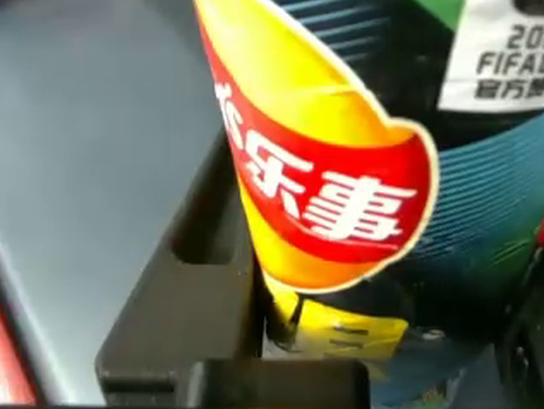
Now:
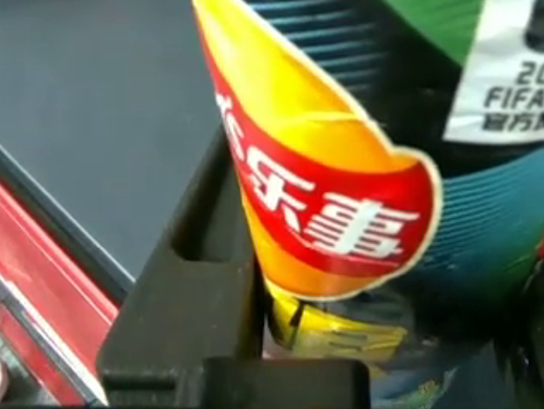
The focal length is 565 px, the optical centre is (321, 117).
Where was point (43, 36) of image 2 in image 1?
[20, 50]
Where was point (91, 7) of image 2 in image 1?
[67, 23]
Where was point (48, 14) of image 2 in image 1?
[31, 29]
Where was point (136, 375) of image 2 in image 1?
on the gripper
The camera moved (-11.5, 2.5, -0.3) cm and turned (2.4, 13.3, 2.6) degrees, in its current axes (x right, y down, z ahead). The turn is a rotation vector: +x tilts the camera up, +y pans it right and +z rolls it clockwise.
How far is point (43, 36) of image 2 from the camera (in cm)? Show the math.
Match in image 1: (20, 50)
Lens distortion: small
With the camera's turn undone = (20, 50) rotated by (-2.4, -13.3, -2.6) degrees = (-177, 84)
Shift in x = -177 − 43 = -220 px
Pixels from centre = -177 − 321 = -498 px
Depth = (focal length × move right − pixels from centre × move ahead) / shift = (565 × (-11.5) − (-498) × (-0.3)) / (-220) = (-6497.5 − 149.4) / (-220) = -6646.9 / (-220) = 30.2 cm
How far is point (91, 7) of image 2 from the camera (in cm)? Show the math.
Match in image 1: (67, 23)
Lens distortion: small
With the camera's turn undone = (67, 23) rotated by (-2.4, -13.3, -2.6) degrees = (-115, 52)
Shift in x = -115 − 91 = -206 px
Pixels from centre = -115 − 321 = -436 px
Depth = (focal length × move right − pixels from centre × move ahead) / shift = (565 × (-11.5) − (-436) × (-0.3)) / (-206) = (-6497.5 − 130.8) / (-206) = -6628.3 / (-206) = 32.2 cm
